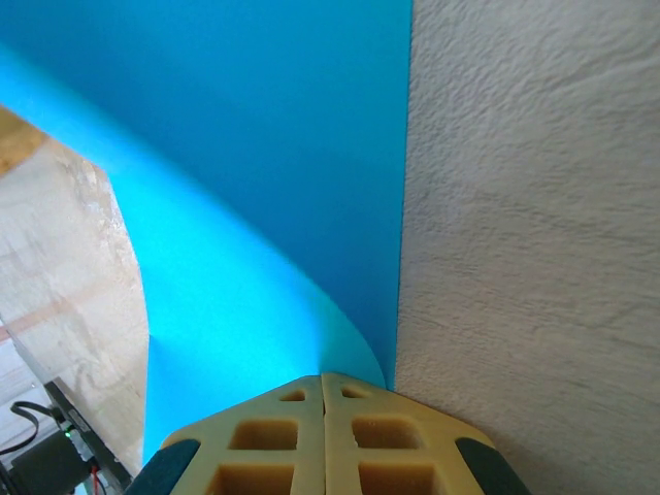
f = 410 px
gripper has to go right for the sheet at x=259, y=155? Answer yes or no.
No

